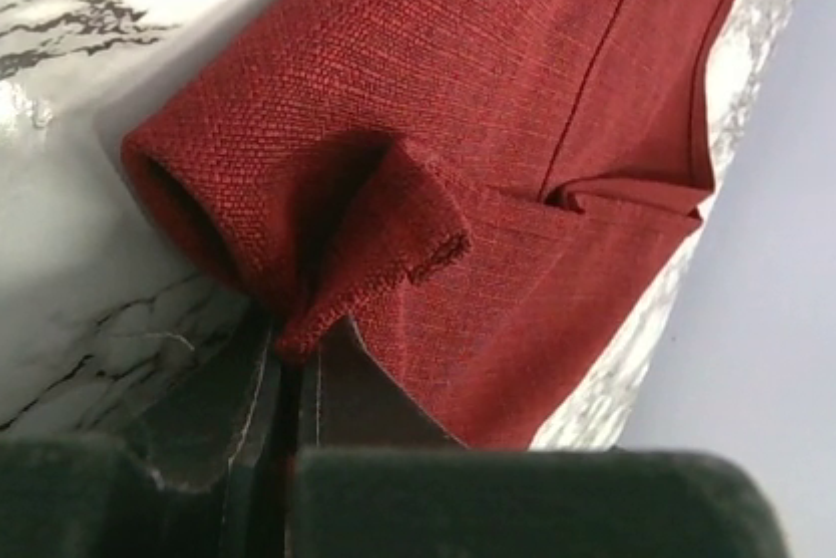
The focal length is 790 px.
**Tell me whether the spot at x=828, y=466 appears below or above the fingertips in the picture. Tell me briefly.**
The spot at x=828, y=466 appears below the fingertips in the picture.

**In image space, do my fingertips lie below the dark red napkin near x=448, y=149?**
yes

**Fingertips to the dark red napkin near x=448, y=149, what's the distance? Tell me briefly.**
roughly 2.0 inches

